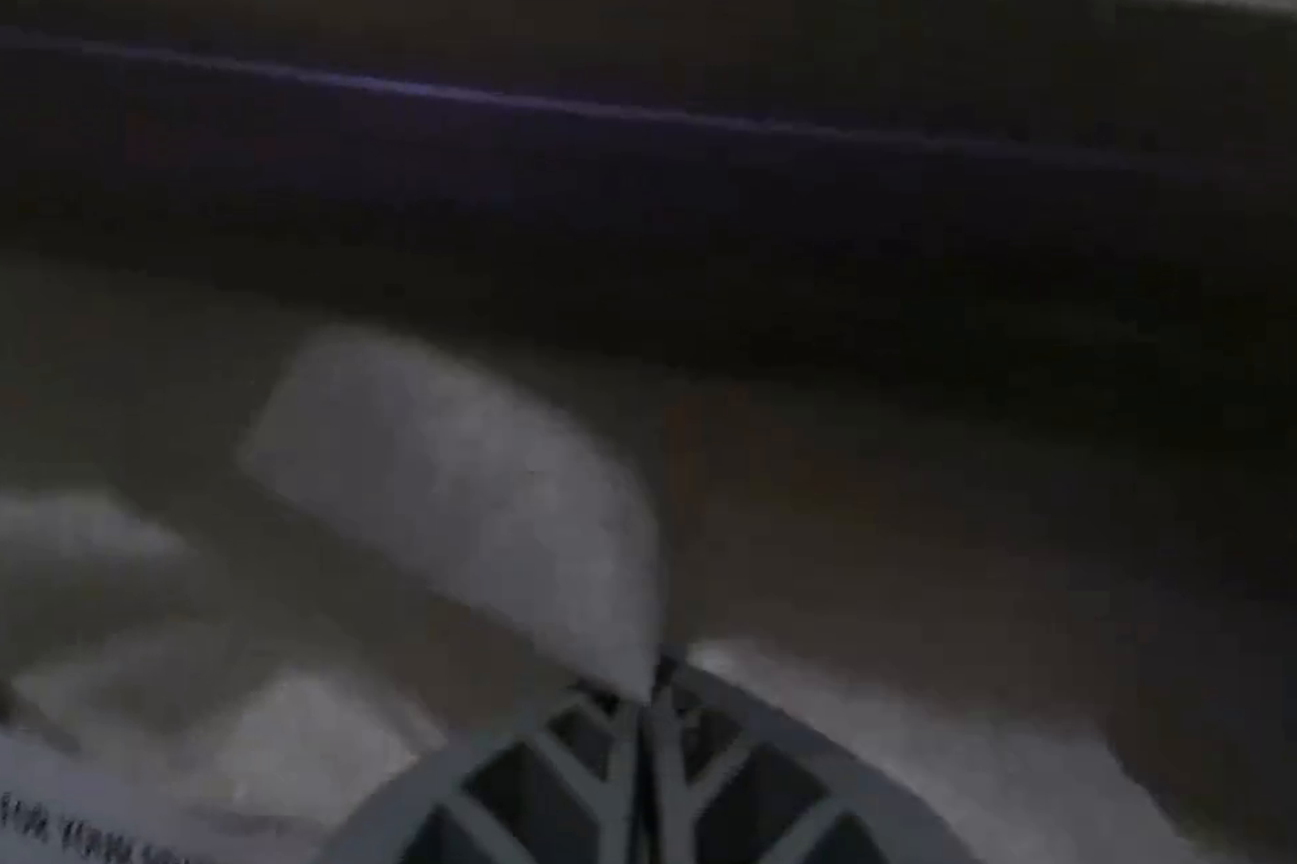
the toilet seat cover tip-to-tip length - 44 mm
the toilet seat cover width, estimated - 22 mm
